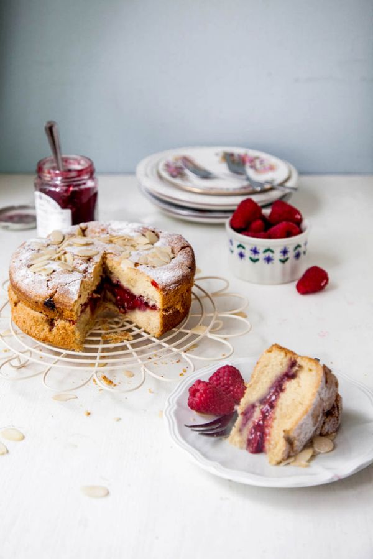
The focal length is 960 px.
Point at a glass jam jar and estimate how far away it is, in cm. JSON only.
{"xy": [64, 193], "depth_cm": 112.4}
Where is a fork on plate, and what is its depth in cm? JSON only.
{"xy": [242, 171], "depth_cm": 125.5}
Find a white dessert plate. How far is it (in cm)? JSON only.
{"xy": [196, 198], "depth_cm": 119.5}
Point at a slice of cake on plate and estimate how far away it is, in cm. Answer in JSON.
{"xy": [286, 405], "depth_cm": 81.1}
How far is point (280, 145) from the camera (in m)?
1.37
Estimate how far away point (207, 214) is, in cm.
120.0
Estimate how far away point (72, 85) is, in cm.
133.2
